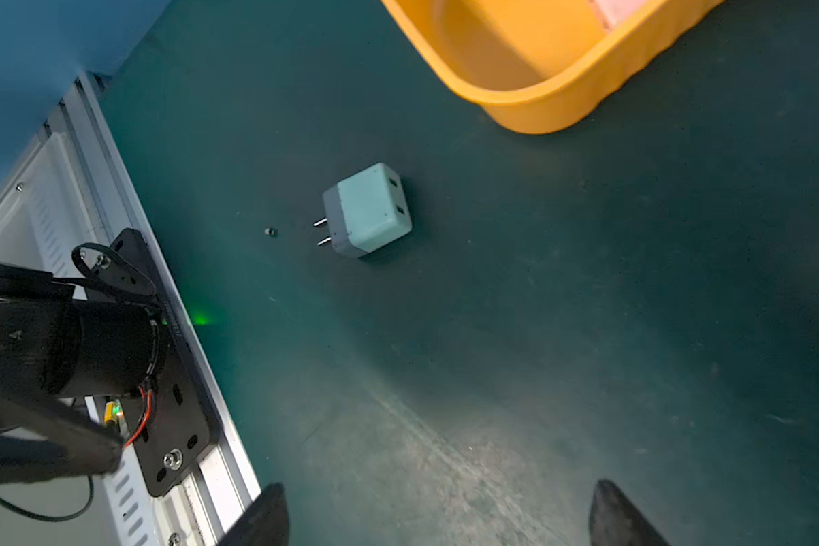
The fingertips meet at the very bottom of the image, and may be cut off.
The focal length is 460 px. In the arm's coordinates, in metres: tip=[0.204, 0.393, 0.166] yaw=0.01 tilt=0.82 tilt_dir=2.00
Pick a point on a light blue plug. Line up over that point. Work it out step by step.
Light blue plug: at (367, 210)
Going straight down, the gripper lands at: (561, 451)
Error right in the image ≈ -0.099 m
Error up in the image ≈ 0.124 m
Image right, in the arm's axes = (cos(yaw), sin(yaw)) = (cos(0.01), sin(0.01)) = (1.000, 0.010)
Image up, in the arm's axes = (-sin(yaw), cos(yaw)) = (-0.010, 1.000)
Move = error right × image right + error up × image up = -0.099 × (1.000, 0.010) + 0.124 × (-0.010, 1.000) = (-0.100, 0.123) m
New position = tip + move = (0.204, 0.393) + (-0.100, 0.123) = (0.104, 0.516) m
Length of the move = √((-0.100)² + 0.123²) = 0.159 m
Lined up already (within 0.02 m)? 0.159 ≥ 0.02, so no
